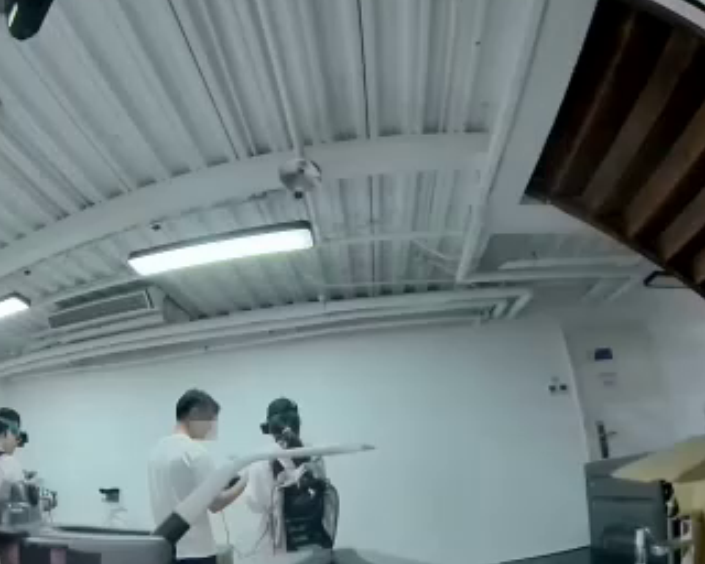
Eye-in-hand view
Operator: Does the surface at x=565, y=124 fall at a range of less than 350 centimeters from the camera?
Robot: Yes
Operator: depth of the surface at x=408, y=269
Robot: Roughly 297.5 centimeters.
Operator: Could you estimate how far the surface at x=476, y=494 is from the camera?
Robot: The camera is 223.3 centimeters from the surface at x=476, y=494.
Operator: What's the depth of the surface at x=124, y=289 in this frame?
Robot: The camera is 260.8 centimeters from the surface at x=124, y=289.
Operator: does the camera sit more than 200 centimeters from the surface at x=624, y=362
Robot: Yes
